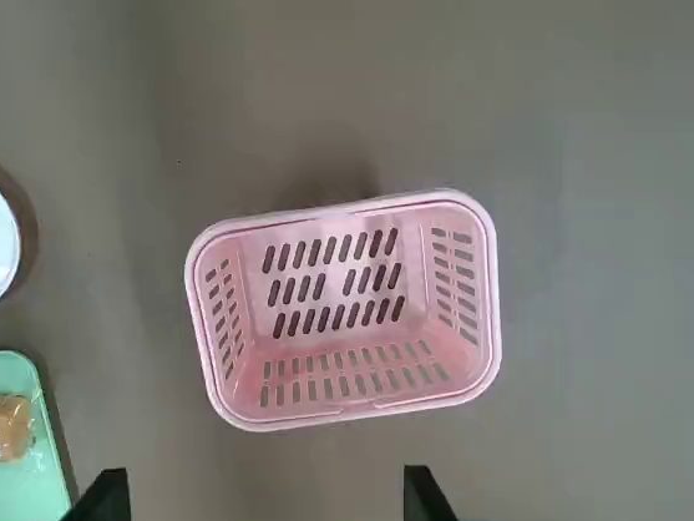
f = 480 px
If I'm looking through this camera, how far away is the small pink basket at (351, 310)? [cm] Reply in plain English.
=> 58.8 cm from the camera.
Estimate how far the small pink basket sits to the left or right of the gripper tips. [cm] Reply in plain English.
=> For the small pink basket: 7.4 cm right.
